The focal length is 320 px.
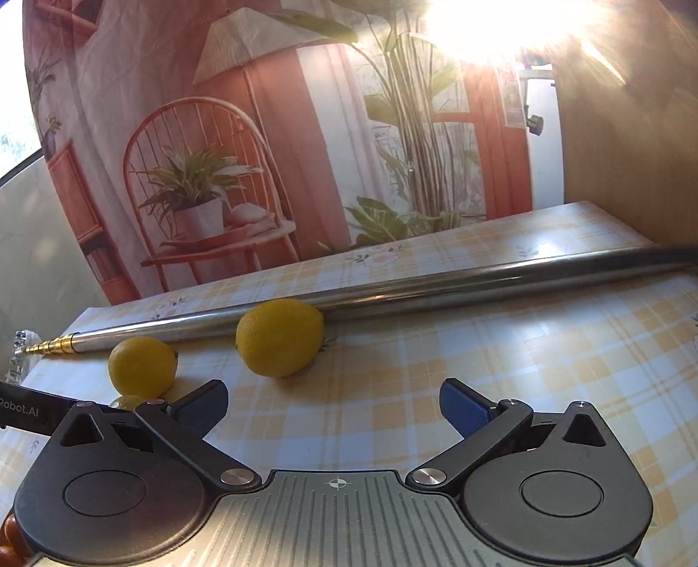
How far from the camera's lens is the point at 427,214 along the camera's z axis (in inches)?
23.80

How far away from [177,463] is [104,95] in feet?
2.92

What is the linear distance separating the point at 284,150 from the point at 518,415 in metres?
0.63

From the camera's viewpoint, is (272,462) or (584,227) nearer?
(272,462)

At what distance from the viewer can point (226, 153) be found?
1.961 feet

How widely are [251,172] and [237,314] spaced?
0.45m

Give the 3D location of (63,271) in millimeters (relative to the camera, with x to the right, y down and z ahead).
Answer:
(-1055, -132, 931)

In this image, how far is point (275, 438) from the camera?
7.38 inches

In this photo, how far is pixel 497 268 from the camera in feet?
0.74

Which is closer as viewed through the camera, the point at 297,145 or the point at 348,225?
the point at 297,145

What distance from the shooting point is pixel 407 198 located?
59.7cm

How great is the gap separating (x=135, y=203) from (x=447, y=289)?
786 mm

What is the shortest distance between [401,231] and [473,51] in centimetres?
39.3

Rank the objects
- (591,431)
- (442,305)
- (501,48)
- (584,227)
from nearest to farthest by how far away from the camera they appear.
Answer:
(591,431), (442,305), (584,227), (501,48)

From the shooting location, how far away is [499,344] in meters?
0.20

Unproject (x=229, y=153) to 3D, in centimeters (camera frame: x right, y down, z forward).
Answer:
(-21.9, -31.3, 59.7)

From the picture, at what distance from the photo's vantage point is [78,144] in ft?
1.95

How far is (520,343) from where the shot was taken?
0.633 feet

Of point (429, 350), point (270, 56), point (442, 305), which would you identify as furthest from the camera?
point (270, 56)

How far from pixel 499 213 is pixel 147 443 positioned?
0.65 meters

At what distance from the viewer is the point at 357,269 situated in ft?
1.13

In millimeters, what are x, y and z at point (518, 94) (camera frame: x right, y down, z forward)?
(330, -380, 428)
